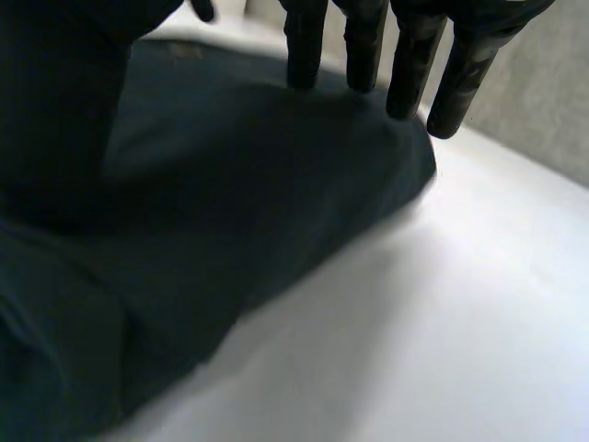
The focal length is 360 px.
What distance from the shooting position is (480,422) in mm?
245

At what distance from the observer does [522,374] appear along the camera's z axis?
27.5 cm

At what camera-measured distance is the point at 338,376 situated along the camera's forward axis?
0.818 ft

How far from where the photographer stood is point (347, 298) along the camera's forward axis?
0.959 feet

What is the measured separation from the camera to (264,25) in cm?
80.9

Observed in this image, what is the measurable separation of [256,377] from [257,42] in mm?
639

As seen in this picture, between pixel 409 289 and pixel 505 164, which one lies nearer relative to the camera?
pixel 409 289

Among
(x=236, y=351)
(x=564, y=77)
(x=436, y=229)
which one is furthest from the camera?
(x=564, y=77)

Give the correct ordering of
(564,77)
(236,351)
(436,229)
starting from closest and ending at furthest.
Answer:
(236,351) < (436,229) < (564,77)

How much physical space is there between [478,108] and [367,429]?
512mm

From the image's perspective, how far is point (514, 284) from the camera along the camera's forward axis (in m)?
0.337

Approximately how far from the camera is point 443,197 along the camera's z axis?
406mm

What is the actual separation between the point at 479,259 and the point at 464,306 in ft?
0.210

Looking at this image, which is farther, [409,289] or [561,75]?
[561,75]

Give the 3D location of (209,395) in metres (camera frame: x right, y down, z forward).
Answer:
(-0.051, 0.111, 0.225)

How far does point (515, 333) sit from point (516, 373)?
0.036m

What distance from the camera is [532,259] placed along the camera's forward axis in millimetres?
364

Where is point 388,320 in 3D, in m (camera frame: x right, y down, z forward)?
(0.077, 0.081, 0.286)

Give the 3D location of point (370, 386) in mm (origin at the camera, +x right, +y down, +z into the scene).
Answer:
(55, 116, 249)

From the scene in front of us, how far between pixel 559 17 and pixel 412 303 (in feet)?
1.478

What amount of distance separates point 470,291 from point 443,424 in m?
0.124

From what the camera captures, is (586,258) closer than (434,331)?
No

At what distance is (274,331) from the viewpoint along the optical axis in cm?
26.2
